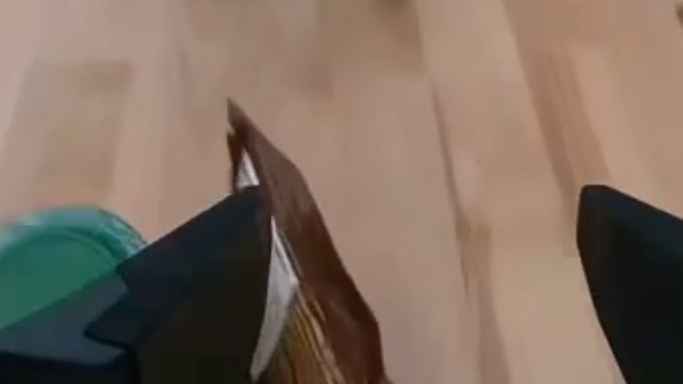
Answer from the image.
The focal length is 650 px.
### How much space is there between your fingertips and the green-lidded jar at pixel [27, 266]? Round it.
roughly 0.08 metres

